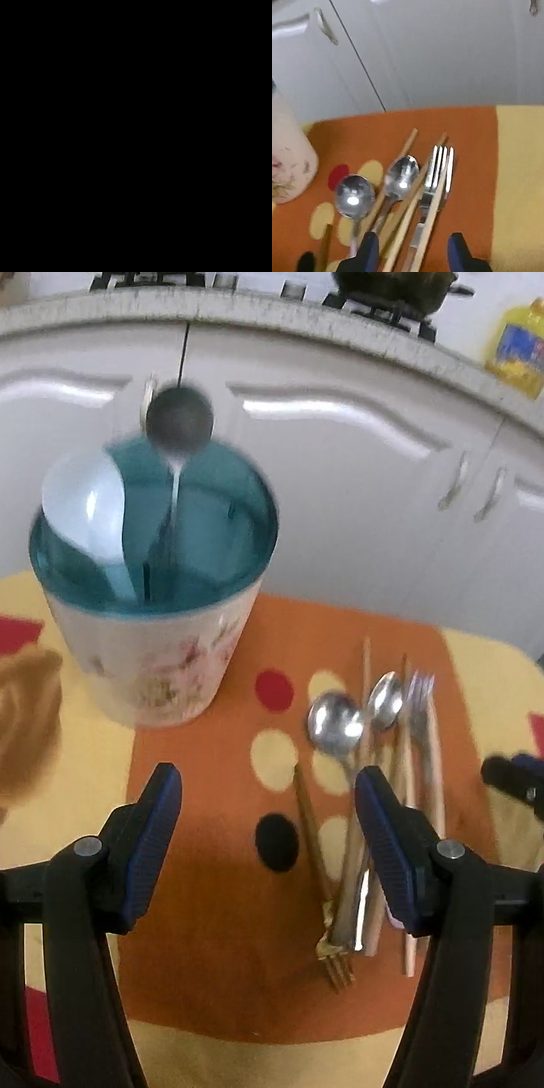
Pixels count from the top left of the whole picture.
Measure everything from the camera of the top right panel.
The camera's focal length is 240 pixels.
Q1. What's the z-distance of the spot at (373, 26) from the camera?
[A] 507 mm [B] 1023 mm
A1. [A] 507 mm

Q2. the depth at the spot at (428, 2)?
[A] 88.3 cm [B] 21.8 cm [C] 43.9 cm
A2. [C] 43.9 cm

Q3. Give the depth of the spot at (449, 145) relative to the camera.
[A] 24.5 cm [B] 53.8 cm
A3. [A] 24.5 cm

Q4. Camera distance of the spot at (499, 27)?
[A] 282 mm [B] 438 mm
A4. [B] 438 mm

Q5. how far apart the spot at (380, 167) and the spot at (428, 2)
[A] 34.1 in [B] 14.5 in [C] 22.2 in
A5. [B] 14.5 in

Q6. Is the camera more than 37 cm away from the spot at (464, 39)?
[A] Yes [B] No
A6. [A] Yes

